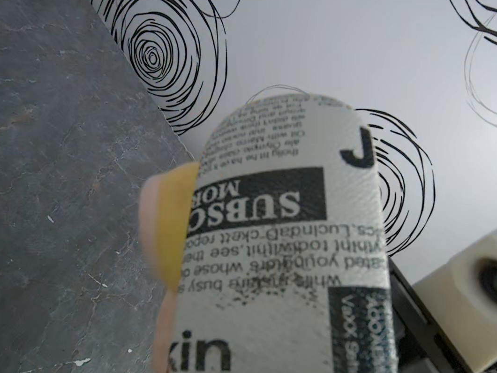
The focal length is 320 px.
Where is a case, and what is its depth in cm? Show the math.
Pixel: (283, 299)
Edges: (177, 299), (392, 307)
Span in the image = √((392 - 177)² + (307 - 299)²) = 215 px
Physical span ≈ 5.7 cm
Distance = focal length · physical span / span in the image = 320 · 5.7 / 215 = 8.5 cm
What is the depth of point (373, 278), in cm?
8.0
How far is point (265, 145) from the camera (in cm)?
9.6
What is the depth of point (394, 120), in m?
0.60
